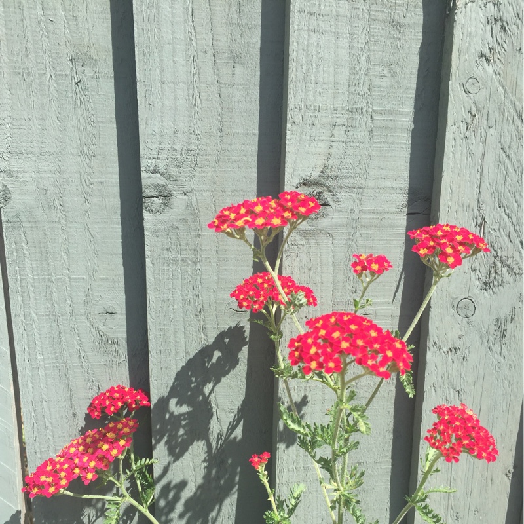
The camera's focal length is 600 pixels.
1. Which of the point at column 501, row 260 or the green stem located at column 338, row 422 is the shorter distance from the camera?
The green stem located at column 338, row 422.
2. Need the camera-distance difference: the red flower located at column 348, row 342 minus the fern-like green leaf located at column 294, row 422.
-6.3 cm.
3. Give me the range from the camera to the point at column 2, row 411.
45.5 cm.
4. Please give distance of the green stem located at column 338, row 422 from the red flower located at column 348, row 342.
5.5 cm.
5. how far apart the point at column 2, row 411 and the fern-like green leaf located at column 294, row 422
22.8 cm.
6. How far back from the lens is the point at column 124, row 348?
46.9 cm.
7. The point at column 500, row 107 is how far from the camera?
43.5 cm.
